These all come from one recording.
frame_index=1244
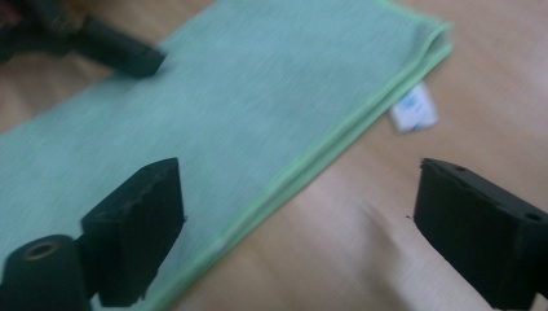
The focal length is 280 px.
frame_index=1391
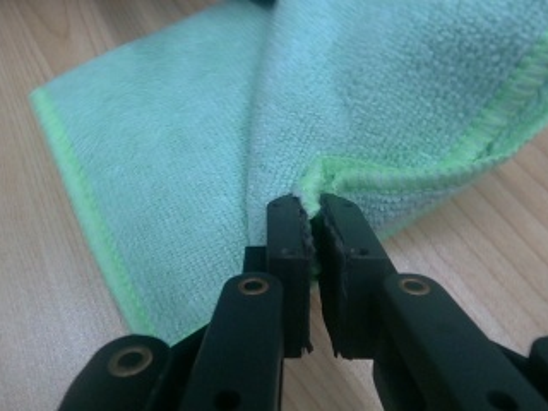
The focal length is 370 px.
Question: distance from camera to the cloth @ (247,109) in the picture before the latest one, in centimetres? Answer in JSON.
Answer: {"result_cm": 14.9}

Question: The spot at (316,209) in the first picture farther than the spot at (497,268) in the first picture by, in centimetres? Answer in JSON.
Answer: {"result_cm": 6.4}

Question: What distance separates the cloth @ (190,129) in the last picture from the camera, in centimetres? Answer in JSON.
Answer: {"result_cm": 13.8}

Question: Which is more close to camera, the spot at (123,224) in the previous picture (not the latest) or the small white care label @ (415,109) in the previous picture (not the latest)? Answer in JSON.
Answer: {"result": "spot at (123,224) in the previous picture (not the latest)"}

